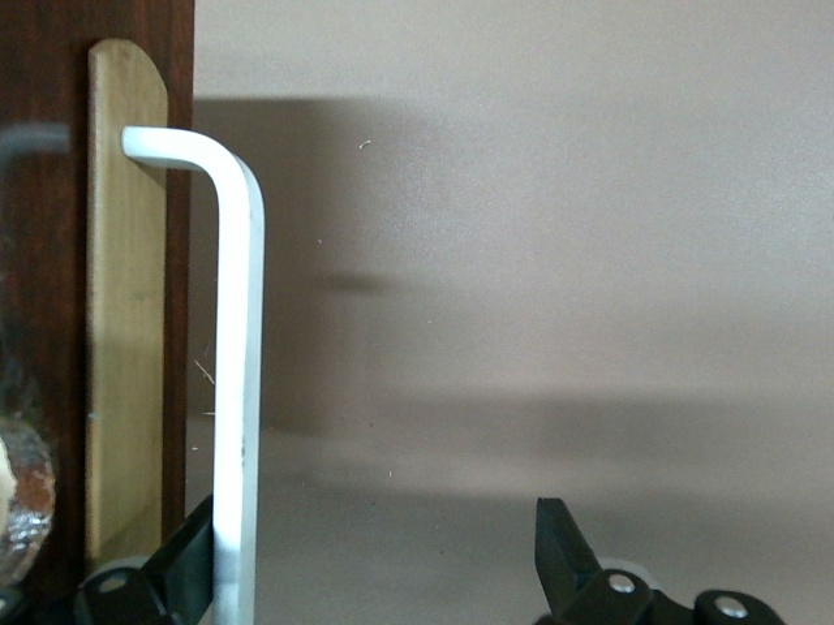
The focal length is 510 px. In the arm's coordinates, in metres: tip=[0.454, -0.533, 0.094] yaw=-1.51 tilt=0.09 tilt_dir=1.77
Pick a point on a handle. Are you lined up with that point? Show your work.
Handle: at (237, 392)
Spot straight below the gripper: (419, 415)
Gap right in the image ~ -0.029 m
Gap up in the image ~ 0.050 m
Image right, in the arm's axes = (cos(yaw), sin(yaw)) = (cos(-1.51), sin(-1.51)) = (0.061, -0.998)
Image up, in the arm's axes = (-sin(yaw), cos(yaw)) = (0.998, 0.061)
Move = gap right * image right + gap up * image up = -0.029 * (0.061, -0.998) + 0.050 * (0.998, 0.061) = (0.048, 0.032) m
Target = tip + move = (0.454, -0.533) + (0.048, 0.032) = (0.502, -0.501) m
Distance to move = sqrt(0.048**2 + 0.032**2) = 0.058 m
Lined up (within 0.02 m)? 0.058 >= 0.02, so no
